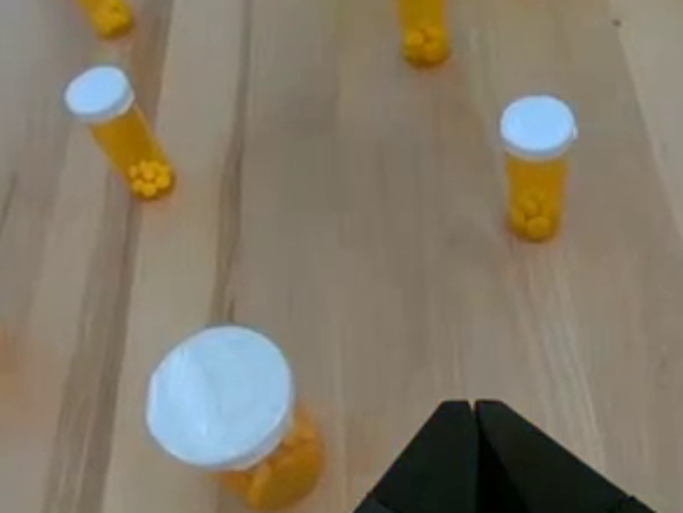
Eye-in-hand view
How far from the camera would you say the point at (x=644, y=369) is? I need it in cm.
27.2

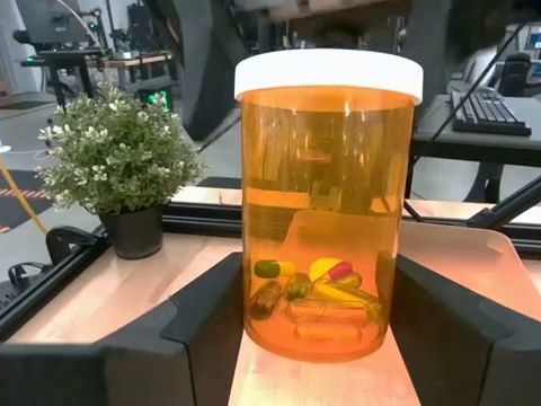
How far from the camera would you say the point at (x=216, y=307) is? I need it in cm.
7.4

